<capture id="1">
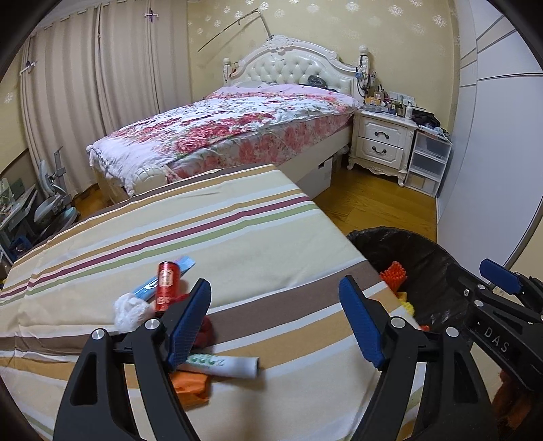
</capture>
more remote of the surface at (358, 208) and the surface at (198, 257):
the surface at (358, 208)
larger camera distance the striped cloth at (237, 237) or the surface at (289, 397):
the striped cloth at (237, 237)
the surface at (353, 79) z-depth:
149.4 cm
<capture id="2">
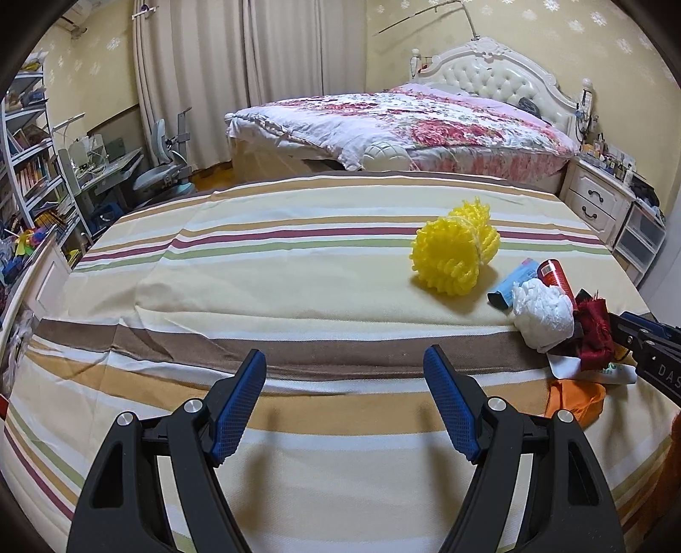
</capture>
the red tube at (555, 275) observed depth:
15.3 cm
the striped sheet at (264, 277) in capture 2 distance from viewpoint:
19.9 cm
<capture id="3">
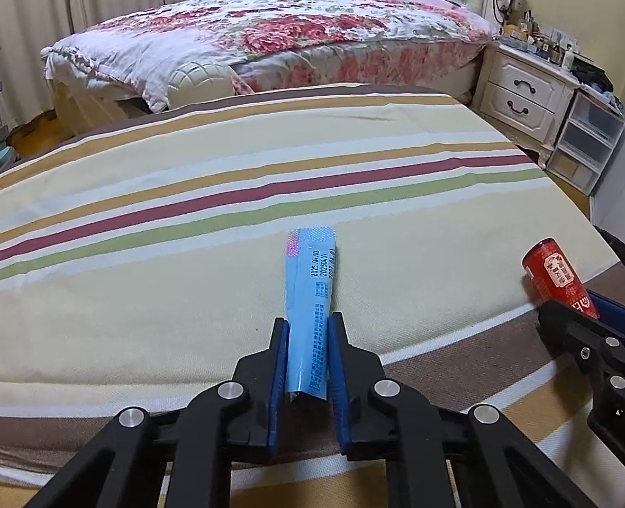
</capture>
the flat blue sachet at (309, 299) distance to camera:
12.8 cm
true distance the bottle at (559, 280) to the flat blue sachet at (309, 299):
12.0 cm
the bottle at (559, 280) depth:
12.3 cm
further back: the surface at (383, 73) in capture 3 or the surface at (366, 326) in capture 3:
the surface at (383, 73) in capture 3
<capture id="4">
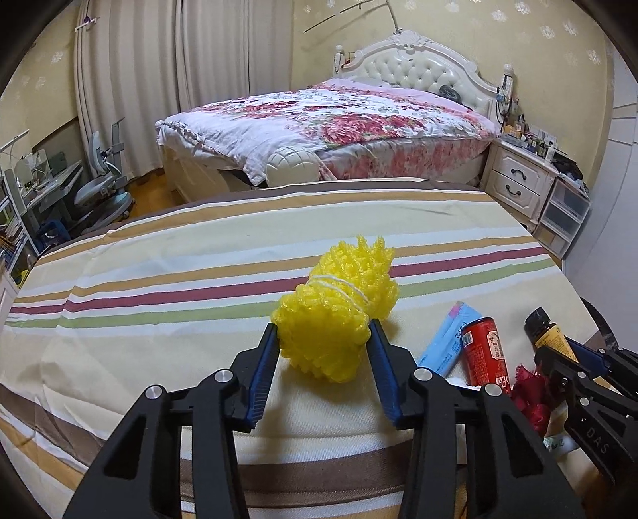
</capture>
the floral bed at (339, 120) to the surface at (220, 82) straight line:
231.7 cm
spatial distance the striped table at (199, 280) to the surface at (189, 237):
6.6 cm
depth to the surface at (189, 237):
21.5 cm
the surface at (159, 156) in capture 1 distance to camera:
49.0 cm
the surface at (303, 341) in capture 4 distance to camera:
11.0 cm
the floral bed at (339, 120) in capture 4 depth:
55.7 cm
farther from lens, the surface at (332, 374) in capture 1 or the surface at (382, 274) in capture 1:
the surface at (382, 274) in capture 1
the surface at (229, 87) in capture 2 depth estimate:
176.6 cm
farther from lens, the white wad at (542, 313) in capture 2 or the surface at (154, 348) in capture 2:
the surface at (154, 348) in capture 2
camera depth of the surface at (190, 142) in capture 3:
22.8 cm
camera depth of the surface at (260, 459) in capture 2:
10.5 cm
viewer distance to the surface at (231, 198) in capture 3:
18.6 cm
